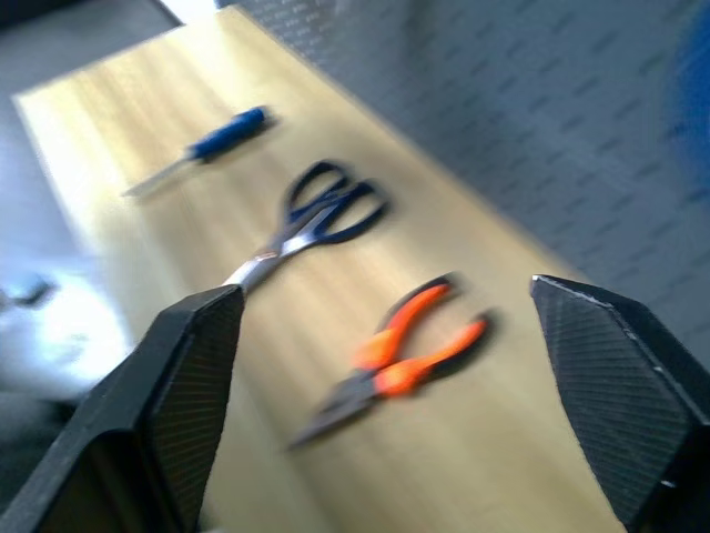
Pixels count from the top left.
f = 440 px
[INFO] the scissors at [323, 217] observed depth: 14.3 inches
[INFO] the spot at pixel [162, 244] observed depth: 14.4 inches
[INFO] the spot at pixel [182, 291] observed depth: 13.3 inches
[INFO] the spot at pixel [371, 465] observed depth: 10.2 inches
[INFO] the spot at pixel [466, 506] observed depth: 9.5 inches
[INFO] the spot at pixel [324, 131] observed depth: 16.9 inches
